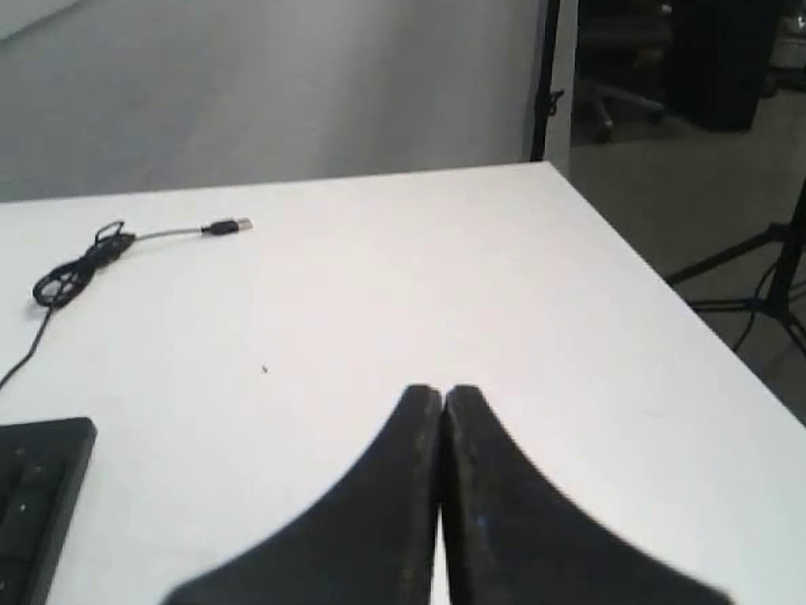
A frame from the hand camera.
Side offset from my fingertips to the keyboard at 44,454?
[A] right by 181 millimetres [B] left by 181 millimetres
B
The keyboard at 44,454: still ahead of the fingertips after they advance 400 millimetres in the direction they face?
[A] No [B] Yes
A
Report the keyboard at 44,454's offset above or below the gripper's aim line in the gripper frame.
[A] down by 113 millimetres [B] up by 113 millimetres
A
